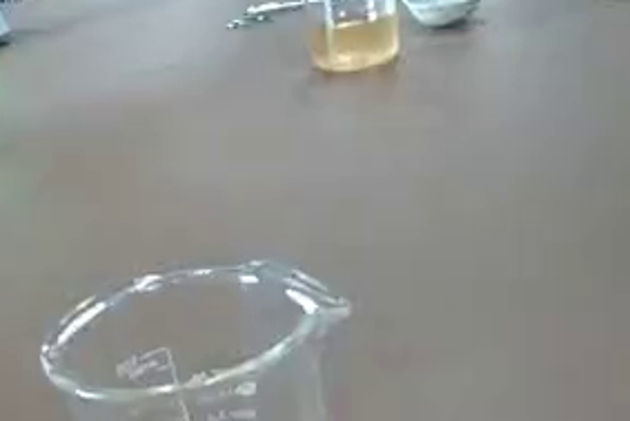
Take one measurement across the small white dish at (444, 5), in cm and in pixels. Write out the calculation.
Real span ≈ 6.0 cm
Edge pixels: (410, 12), (480, 1)
Apparent span = √((480 − 410)² + (12 − 1)²) = 71 px
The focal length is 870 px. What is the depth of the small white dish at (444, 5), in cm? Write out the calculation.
Distance = focal length × real span ÷ apparent span = 870 × 6.0 ÷ 71 = 73.5 cm
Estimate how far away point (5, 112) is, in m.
0.755
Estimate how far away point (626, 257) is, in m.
0.327
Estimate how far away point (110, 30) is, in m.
1.094
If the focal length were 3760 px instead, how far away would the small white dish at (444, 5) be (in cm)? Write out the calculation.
Distance = focal length × real span ÷ apparent span = 3760 × 6.0 ÷ 71 = 317.7 cm
